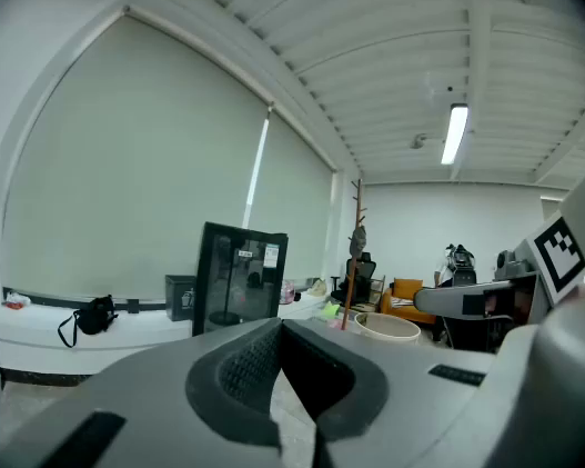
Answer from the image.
**I want to know how far the point at [129, 309] is from the camera. In metres, please. Digits only.**
0.768

**How much farther from the viewer is the point at [382, 277] than the point at [252, 257], in metres? Digits only.**
2.523

**Depth-wise, the point at [403, 217] or the point at [207, 305]: which comes first?**
point at [207, 305]

**What distance is the point at [199, 132] from the camera at, in metres? Digits only.**
1.066

